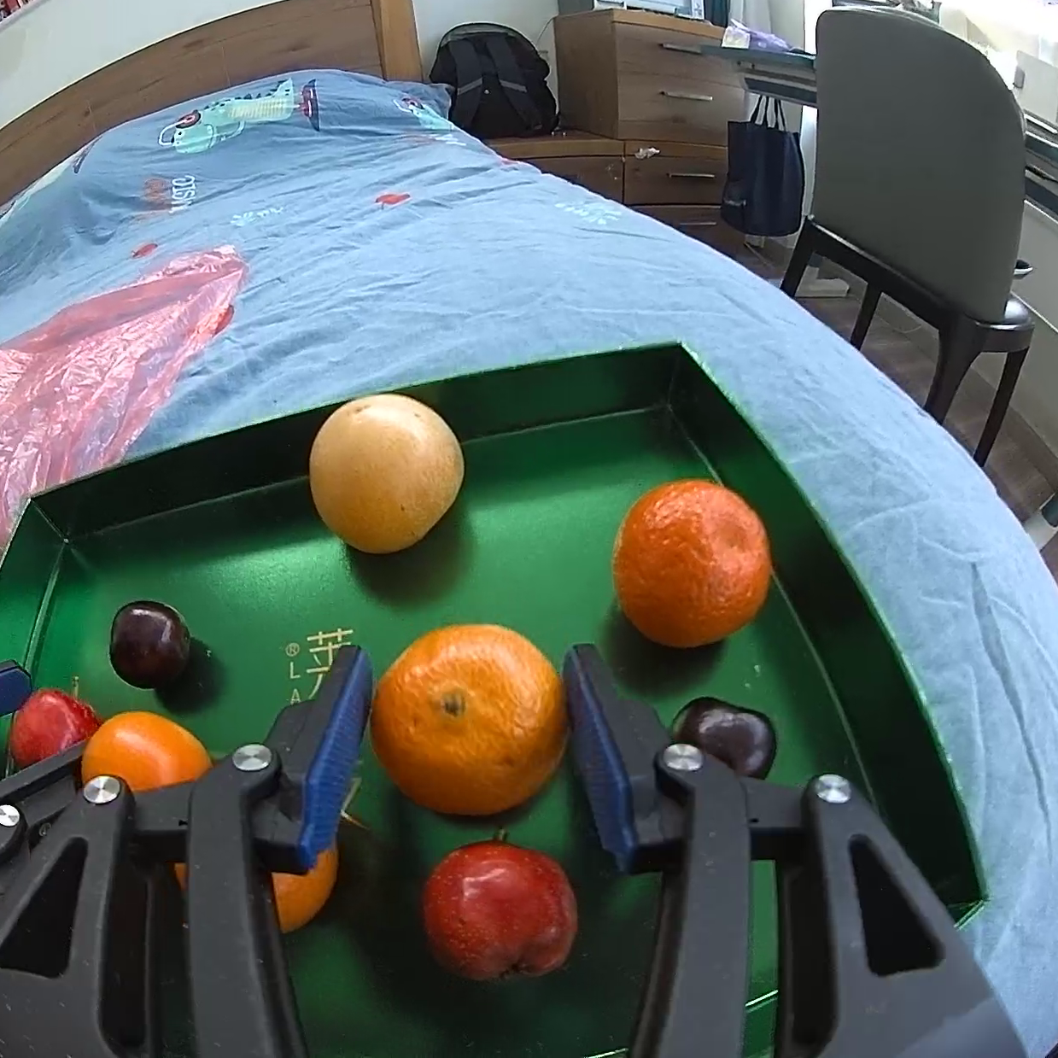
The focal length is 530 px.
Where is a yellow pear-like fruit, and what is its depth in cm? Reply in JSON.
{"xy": [387, 470], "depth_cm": 15.4}
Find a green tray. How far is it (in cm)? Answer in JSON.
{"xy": [792, 534], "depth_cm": 13.9}
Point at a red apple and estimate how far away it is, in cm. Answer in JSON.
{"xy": [499, 908], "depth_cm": 8.0}
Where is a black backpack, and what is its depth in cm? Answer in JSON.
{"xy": [494, 76], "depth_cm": 107.5}
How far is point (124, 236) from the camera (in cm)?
68.1
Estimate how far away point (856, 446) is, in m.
0.17
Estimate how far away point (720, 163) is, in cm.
119.3
